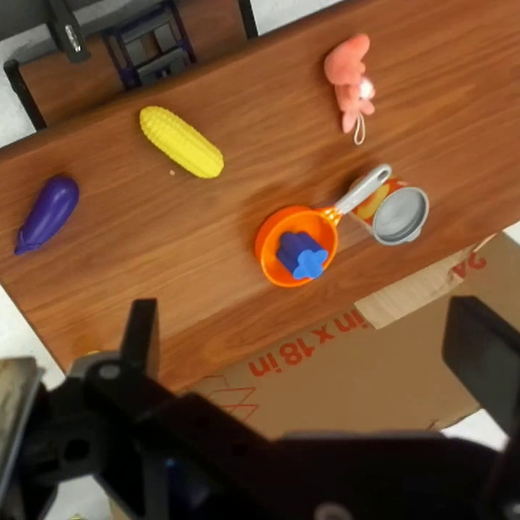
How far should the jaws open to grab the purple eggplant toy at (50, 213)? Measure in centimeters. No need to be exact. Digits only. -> 3
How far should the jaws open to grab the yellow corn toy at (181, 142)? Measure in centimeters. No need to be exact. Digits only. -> 3
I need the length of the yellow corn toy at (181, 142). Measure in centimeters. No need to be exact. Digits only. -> 9
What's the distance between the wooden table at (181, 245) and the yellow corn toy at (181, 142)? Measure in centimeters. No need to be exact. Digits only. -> 13
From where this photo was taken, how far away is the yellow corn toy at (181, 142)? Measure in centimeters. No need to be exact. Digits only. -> 45
